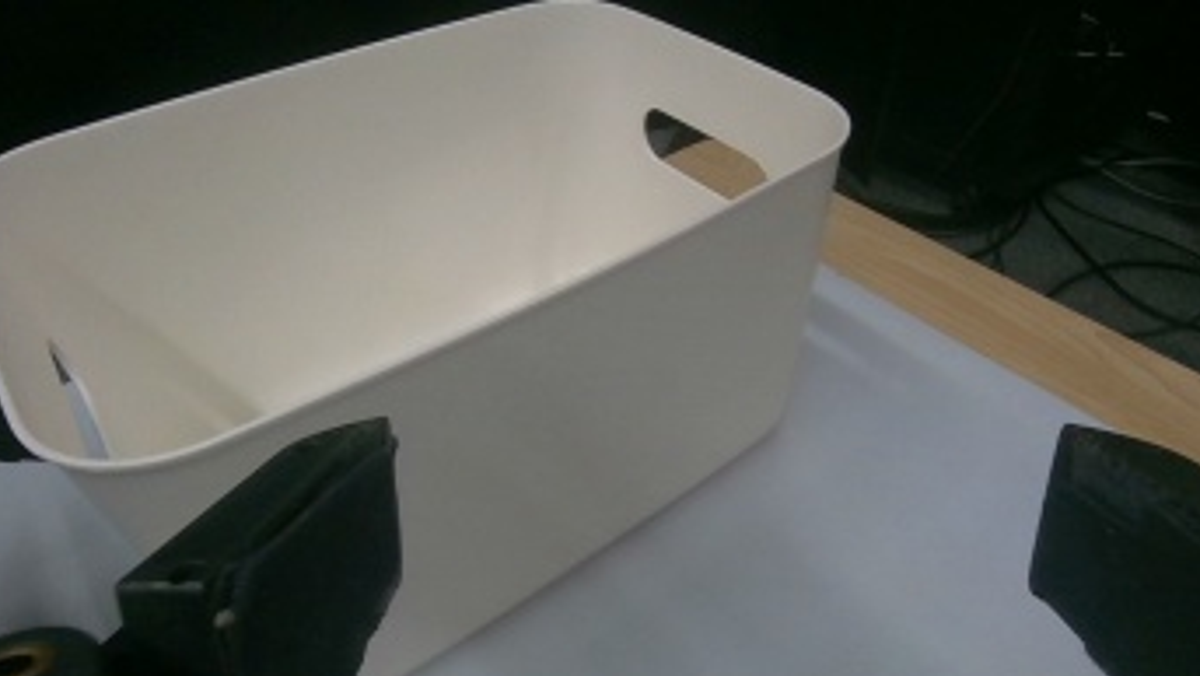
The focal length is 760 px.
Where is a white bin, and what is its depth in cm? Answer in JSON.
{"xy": [390, 236], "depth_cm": 36.0}
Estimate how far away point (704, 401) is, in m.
0.28
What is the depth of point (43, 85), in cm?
90.5
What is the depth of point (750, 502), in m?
0.33
